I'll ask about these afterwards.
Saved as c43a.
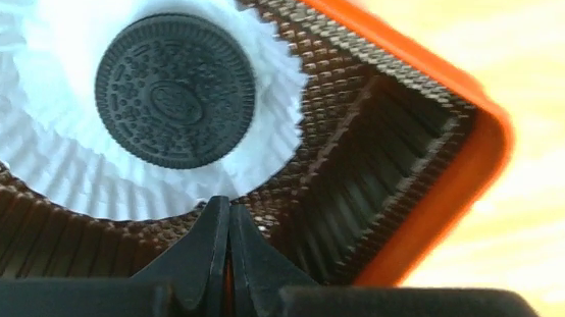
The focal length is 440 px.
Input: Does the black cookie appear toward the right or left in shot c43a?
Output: left
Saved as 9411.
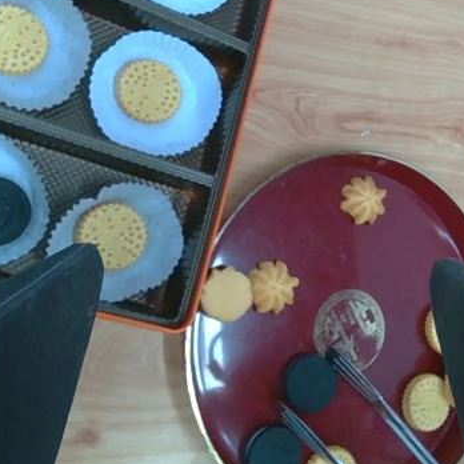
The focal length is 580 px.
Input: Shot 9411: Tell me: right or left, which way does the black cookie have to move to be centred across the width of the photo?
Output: left
